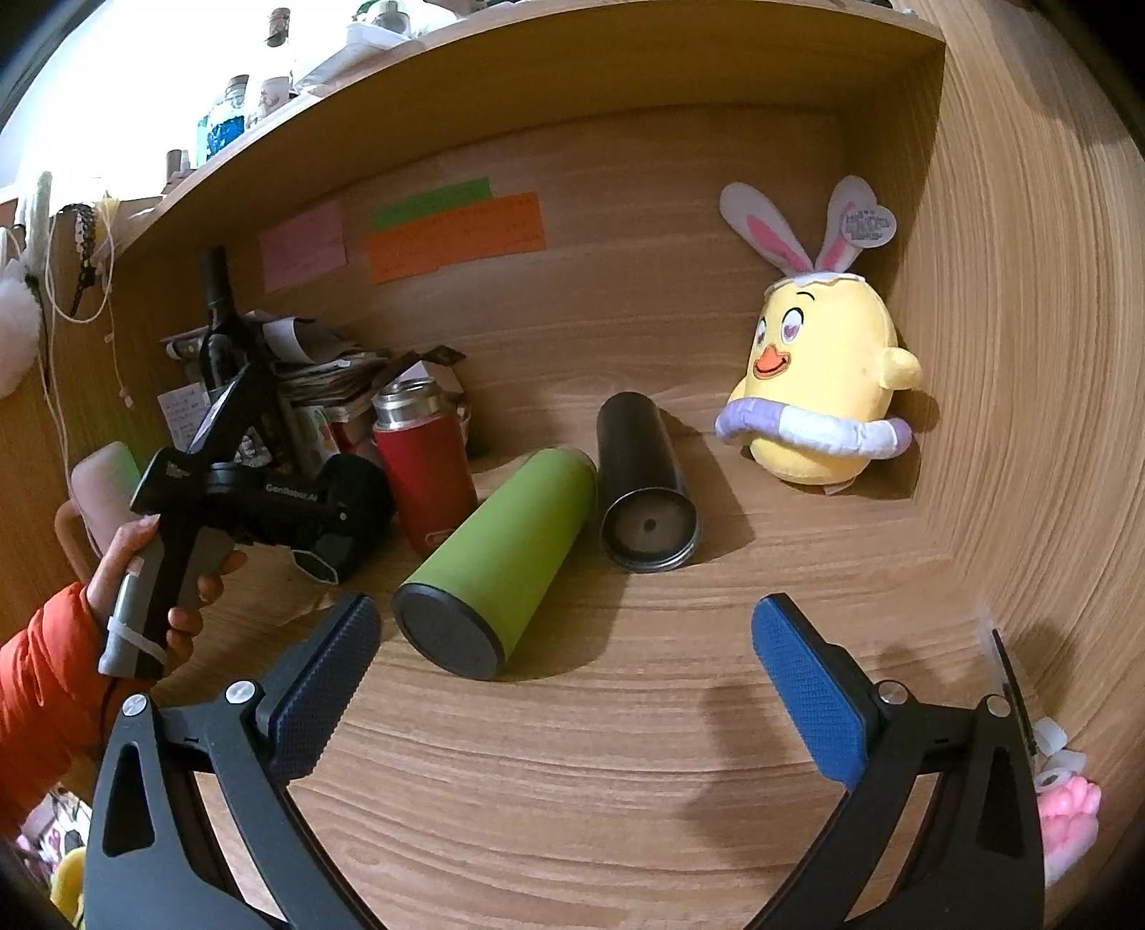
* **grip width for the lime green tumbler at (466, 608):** 6 centimeters
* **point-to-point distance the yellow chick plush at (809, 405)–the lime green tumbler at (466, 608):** 26 centimeters
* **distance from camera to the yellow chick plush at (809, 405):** 28 centimeters
